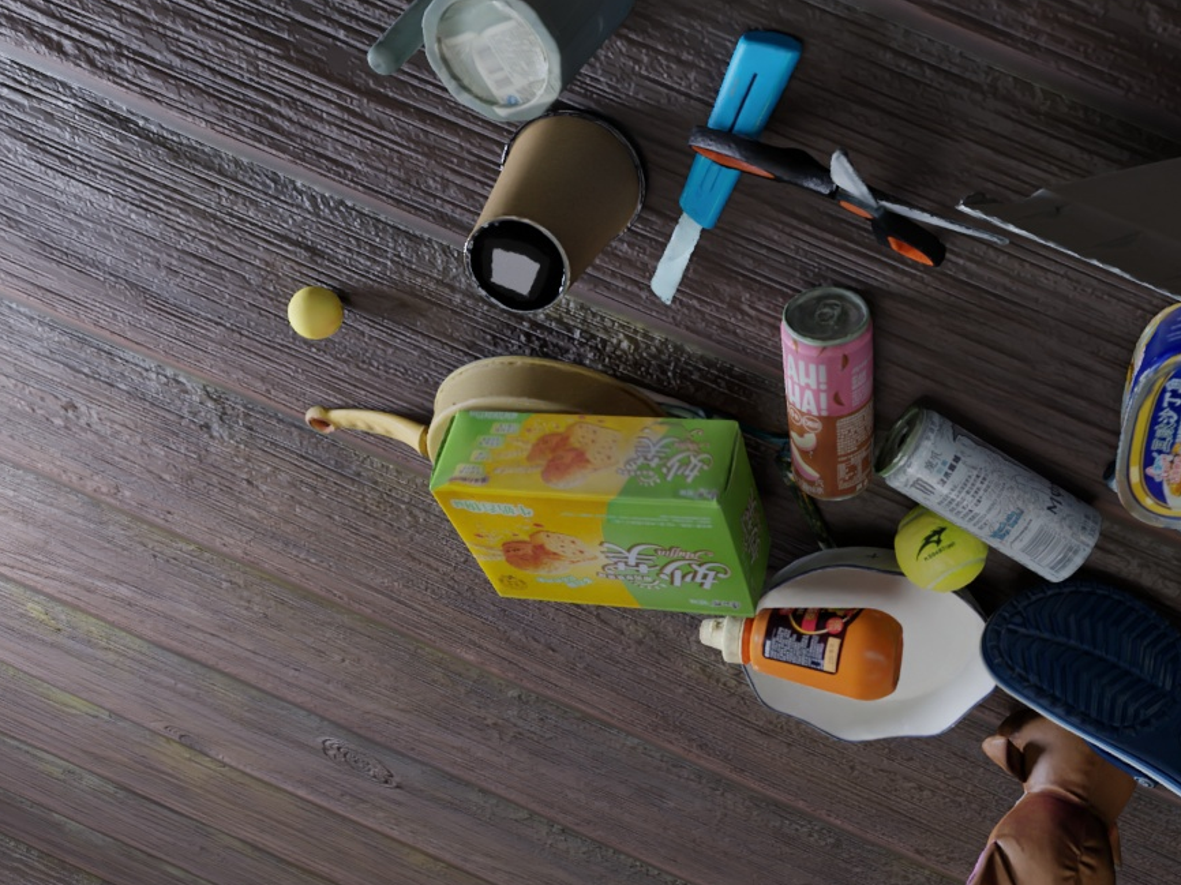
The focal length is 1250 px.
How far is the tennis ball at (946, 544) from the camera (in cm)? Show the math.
Edge pixels: (897, 526), (980, 574)
Actual size across the line of sight ≈ 6.7 cm
Size in pixels = √((980 - 897)² + (574 - 526)²) = 96 px
Distance = focal length × actual size / size in pixels = 1250 × 6.7 / 96 = 87.2 cm
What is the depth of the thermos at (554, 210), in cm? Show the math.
Edge pixels: (622, 130), (477, 287)
Actual size across the line of sight ≈ 12.7 cm
Size in pixels = √((622 - 477)² + (287 - 130)²) = 214 px
Distance = focal length × actual size / size in pixels = 1250 × 12.7 / 214 = 74.2 cm
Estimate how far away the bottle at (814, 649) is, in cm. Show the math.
Edge pixels: (699, 640), (903, 640)
Actual size across the line of sight ≈ 15.0 cm
Size in pixels = 903 - 699 = 204 px
Distance = focal length × actual size / size in pixels = 1250 × 15.0 / 204 = 91.9 cm
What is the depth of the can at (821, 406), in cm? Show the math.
Edge pixels: (824, 286), (836, 500)
Actual size across the line of sight ≈ 14.1 cm
Size in pixels = √((836 - 824)² + (500 - 286)²) = 214 px
Distance = focal length × actual size / size in pixels = 1250 × 14.1 / 214 = 82.4 cm
